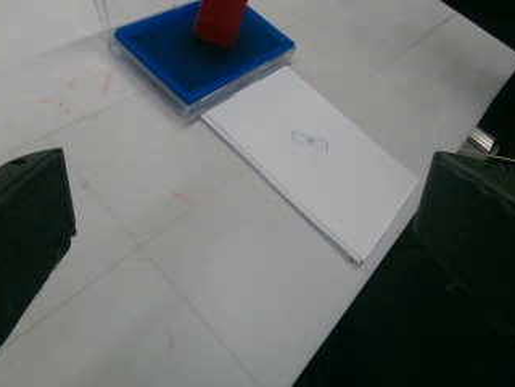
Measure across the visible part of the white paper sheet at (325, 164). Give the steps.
Real span ≈ 14.7 cm
Edge pixels: (244, 89), (389, 223)
Apparent span = √((389 - 244)² + (223 - 89)²) = 197 px
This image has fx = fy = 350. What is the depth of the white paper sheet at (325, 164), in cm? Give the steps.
Depth = focal length · real span / apparent span = 350 · 14.7 / 197 = 26.1 cm
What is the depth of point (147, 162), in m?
0.223
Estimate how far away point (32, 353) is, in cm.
15.6
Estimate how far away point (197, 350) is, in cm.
17.5
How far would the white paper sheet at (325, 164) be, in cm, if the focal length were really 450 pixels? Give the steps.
Depth = focal length · real span / apparent span = 450 · 14.7 / 197 = 33.6 cm
